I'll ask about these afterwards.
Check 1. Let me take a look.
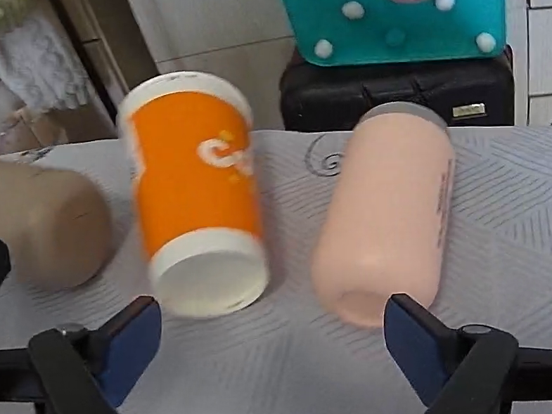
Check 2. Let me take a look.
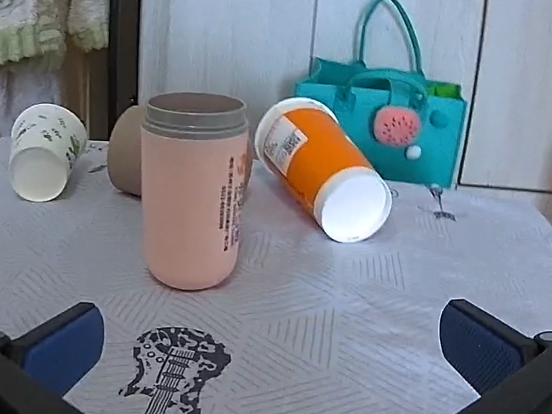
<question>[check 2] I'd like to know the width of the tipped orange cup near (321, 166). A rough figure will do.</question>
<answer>67 mm</answer>
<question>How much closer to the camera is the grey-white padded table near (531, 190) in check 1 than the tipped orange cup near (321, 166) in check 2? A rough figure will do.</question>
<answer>120 mm</answer>
